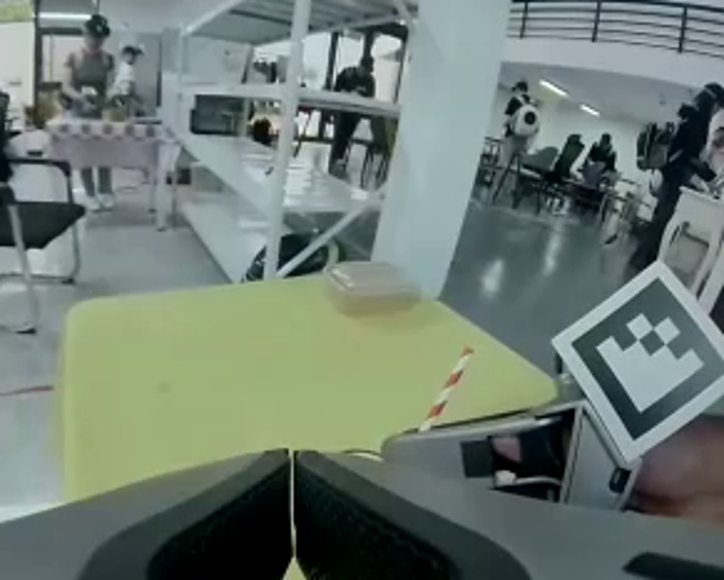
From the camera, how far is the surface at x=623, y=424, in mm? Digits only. 148
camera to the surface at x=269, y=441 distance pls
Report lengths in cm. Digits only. 37.2
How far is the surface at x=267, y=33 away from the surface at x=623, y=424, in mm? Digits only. 2664
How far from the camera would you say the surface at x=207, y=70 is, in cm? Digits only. 462.9
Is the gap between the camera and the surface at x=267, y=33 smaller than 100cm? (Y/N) N
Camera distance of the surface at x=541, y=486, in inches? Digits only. 7.0
